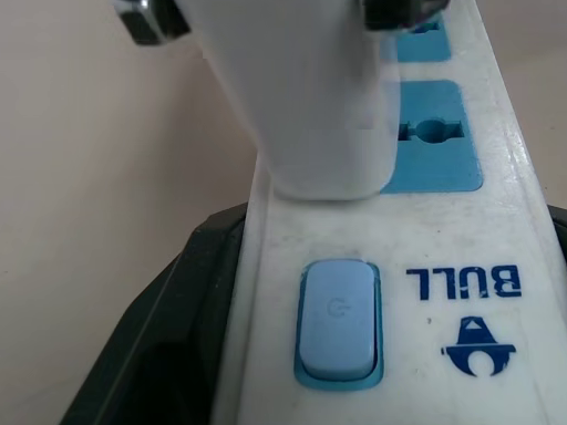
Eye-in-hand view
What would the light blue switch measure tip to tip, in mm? 18
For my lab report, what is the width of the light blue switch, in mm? 11
